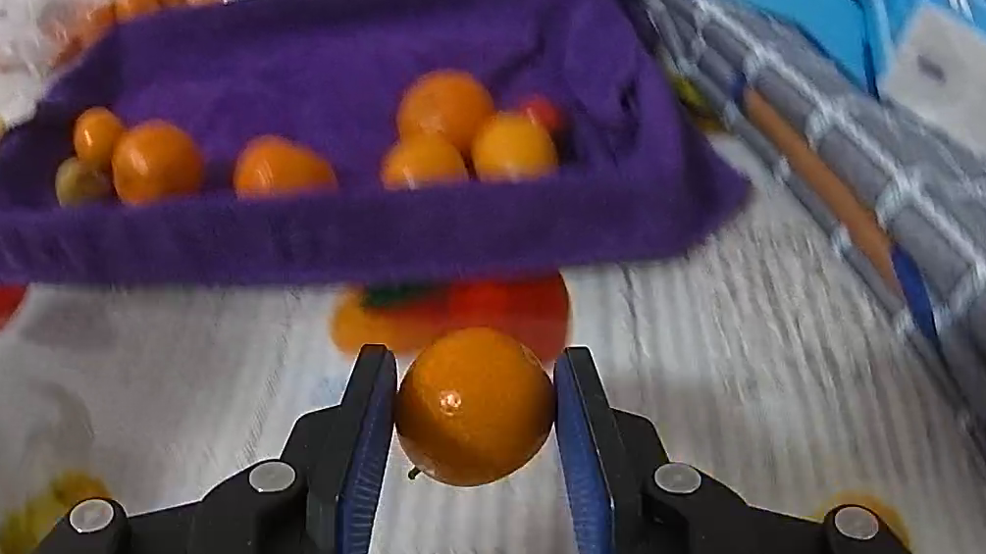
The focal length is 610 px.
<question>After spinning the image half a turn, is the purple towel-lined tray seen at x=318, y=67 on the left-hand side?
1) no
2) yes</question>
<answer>1)</answer>
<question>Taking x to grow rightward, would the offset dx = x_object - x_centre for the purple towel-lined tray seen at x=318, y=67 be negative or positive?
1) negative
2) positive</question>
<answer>1)</answer>
